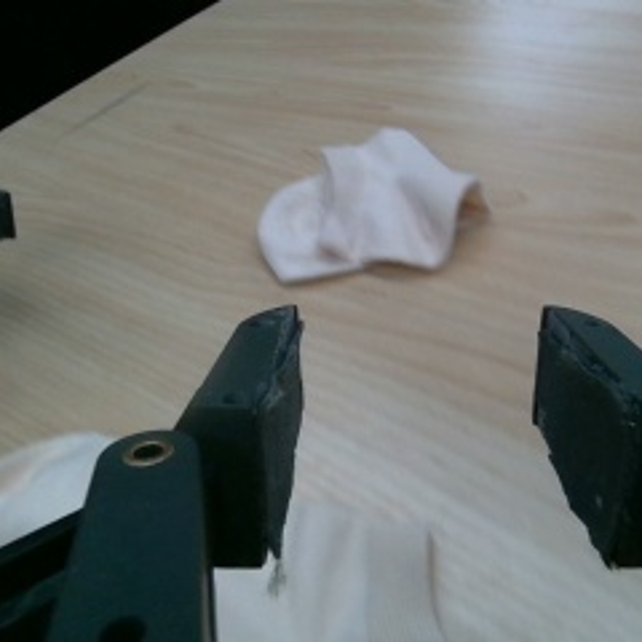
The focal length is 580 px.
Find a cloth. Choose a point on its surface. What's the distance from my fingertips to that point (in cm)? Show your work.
Where the fingertips would meet: at (419, 354), depth: about 11.2 cm
Cloth: at (381, 209), depth: about 26.7 cm
Ahead = object depth - fingertip depth = 26.7 - 11.2 = 15.5 cm
Right of the fingertips: about -0.5 cm
Down from the fingertips: about -5.7 cm
Distance = sqrt(ahead^2 + right^2 + down^2) = sqrt(15.5^2 + (-0.5)^2 + (-5.7)^2) = 16.5 cm
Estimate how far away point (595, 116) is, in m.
0.317
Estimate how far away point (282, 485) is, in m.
0.081
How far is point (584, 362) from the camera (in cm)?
8.3
